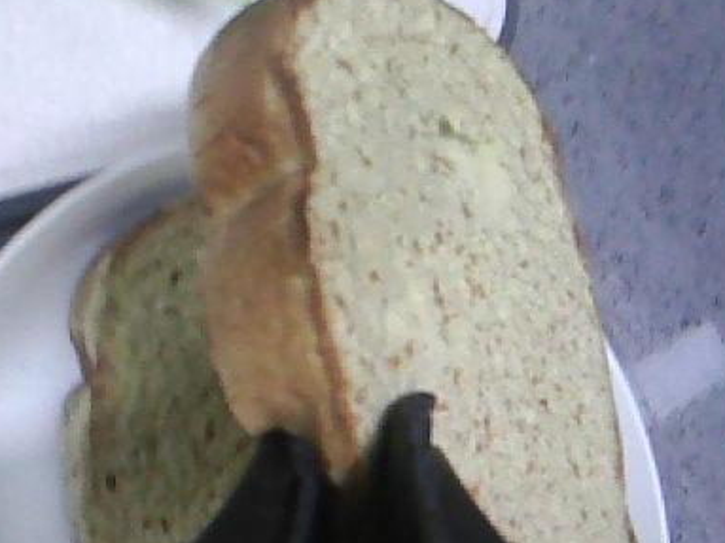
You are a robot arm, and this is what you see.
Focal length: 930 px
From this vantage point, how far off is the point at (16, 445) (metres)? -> 0.186 m
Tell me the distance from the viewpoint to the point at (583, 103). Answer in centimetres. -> 30.0 cm
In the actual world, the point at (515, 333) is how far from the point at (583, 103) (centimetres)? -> 16.4 cm
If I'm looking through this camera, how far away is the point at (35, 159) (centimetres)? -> 20.5 cm
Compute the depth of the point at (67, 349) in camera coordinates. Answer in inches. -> 7.7 in
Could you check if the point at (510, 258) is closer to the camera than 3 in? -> Nope
